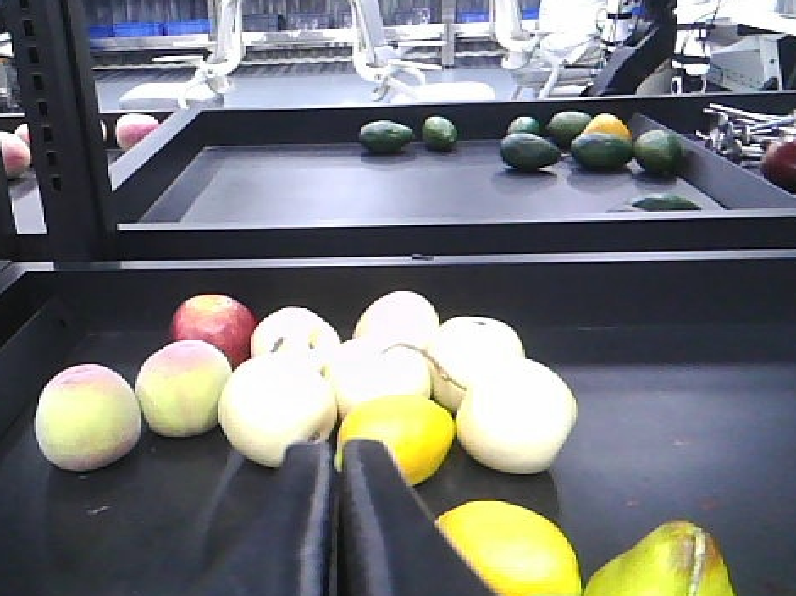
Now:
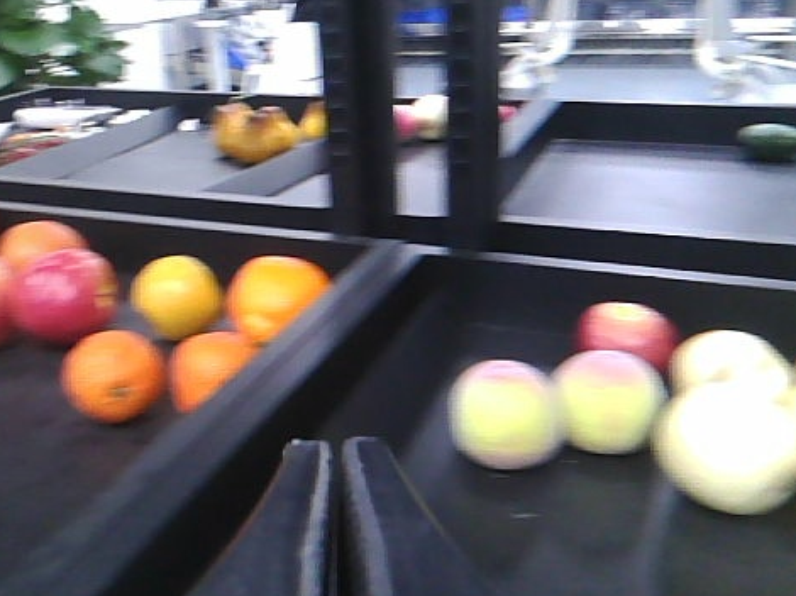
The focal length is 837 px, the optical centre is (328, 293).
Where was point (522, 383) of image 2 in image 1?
[91, 384]
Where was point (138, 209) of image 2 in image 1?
out of view
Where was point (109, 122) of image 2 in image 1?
out of view
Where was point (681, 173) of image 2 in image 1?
[308, 170]
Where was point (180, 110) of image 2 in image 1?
out of view
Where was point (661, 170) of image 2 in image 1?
[291, 169]
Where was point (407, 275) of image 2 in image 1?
[6, 294]
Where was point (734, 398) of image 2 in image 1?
[272, 367]
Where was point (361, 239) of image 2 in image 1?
out of view
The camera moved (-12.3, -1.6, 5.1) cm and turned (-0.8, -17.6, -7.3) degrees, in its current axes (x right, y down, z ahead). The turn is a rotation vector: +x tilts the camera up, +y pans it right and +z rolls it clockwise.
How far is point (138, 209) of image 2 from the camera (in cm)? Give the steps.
Same point in image 1: out of view, so can't triangulate
Estimated depth ≈ 111.0 cm
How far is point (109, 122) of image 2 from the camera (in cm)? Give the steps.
Same point in image 1: out of view, so can't triangulate
Estimated depth ≈ 173.4 cm
